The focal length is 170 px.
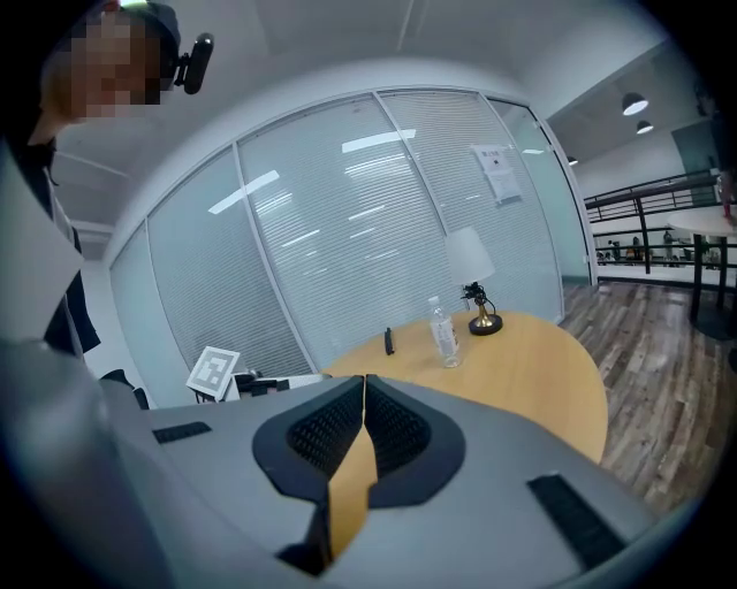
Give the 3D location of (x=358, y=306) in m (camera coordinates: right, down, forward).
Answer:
(-0.053, 0.078, 1.014)

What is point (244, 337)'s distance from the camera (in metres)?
0.988

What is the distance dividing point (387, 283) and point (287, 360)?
2.630 ft

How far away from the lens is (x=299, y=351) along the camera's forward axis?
1.022m

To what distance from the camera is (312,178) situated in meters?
0.927

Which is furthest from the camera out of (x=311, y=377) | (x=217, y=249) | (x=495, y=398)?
(x=217, y=249)

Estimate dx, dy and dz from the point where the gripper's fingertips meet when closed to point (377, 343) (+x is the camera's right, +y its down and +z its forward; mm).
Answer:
(57, 213, 795)

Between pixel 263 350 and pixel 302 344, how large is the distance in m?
0.285

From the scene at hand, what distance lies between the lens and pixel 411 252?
3.284ft

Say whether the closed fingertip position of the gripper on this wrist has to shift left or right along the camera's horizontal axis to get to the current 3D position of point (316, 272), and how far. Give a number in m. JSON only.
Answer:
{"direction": "left", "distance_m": 0.293}

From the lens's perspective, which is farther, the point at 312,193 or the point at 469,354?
the point at 312,193

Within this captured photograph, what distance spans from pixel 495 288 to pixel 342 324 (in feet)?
3.460

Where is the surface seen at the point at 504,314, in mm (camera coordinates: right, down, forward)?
(565, 88, 606)

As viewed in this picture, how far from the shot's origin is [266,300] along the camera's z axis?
3.208 feet

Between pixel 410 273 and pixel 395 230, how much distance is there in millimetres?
267

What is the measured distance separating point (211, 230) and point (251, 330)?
74.1 centimetres

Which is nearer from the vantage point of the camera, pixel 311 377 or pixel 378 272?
pixel 311 377

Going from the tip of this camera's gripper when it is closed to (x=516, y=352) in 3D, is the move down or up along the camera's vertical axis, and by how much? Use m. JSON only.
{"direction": "down", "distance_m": 0.118}

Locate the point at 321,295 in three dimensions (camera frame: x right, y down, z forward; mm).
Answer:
(-268, 10, 996)

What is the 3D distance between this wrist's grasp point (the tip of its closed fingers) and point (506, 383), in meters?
0.437

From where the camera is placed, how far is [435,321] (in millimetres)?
472

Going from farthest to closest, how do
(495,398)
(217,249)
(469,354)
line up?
1. (217,249)
2. (469,354)
3. (495,398)

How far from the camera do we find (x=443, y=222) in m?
0.984

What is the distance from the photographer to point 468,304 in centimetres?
105.0

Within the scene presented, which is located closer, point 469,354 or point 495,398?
point 495,398

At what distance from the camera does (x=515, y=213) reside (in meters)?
1.005

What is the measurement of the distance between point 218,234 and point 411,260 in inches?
50.08
